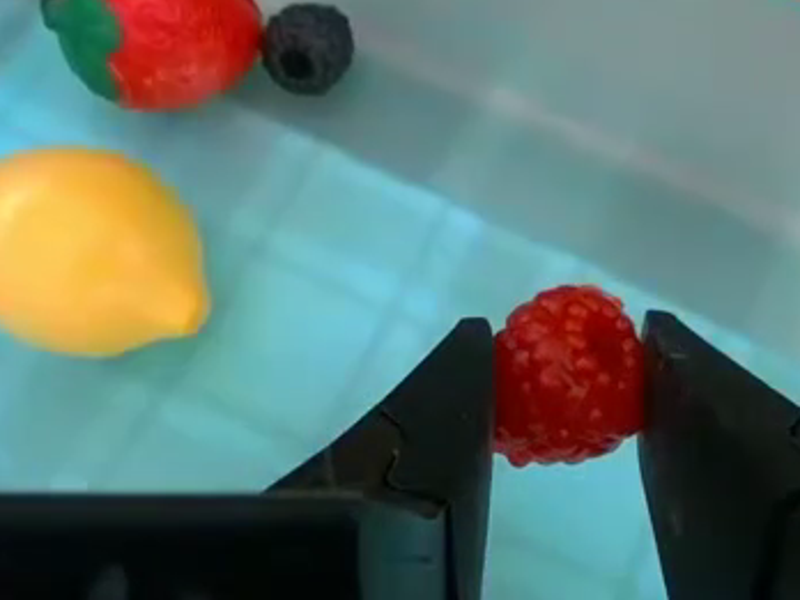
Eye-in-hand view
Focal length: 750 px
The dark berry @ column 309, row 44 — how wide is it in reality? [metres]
About 0.02 m, judging by the image.
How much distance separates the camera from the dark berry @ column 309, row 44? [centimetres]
Roughly 19 cm.
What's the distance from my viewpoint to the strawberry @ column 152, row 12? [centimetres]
Around 17 cm.
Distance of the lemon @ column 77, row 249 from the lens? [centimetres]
I'd estimate 15 cm.
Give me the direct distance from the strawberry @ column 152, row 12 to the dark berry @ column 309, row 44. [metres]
I'd say 0.04 m.
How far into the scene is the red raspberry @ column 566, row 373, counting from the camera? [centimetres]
That's 10 cm.
